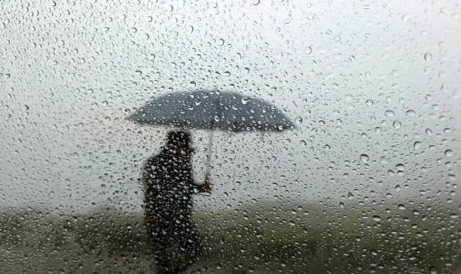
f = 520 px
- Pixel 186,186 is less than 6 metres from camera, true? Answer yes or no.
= yes
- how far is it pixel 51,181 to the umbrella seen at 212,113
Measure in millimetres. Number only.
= 1232
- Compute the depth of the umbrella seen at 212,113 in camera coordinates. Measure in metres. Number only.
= 3.542
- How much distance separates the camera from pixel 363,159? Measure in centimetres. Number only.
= 330.8
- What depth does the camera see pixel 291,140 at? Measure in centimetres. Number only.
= 341.0
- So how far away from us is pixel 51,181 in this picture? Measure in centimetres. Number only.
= 365.9
